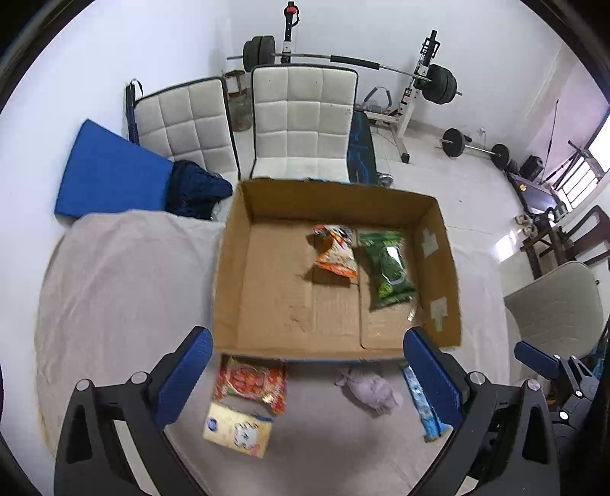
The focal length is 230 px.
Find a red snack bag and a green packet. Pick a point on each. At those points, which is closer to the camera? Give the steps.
Red snack bag: at (249, 383), depth ~ 29.0 cm
Green packet: at (387, 263), depth ~ 35.3 cm
Compare the depths: 29.0 < 35.3
Closer: red snack bag
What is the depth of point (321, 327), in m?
0.35
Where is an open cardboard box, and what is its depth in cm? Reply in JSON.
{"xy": [228, 267], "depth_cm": 30.6}
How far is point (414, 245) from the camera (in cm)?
41.4
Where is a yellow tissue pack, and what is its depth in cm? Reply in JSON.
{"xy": [238, 429], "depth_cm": 24.8}
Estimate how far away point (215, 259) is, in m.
0.39
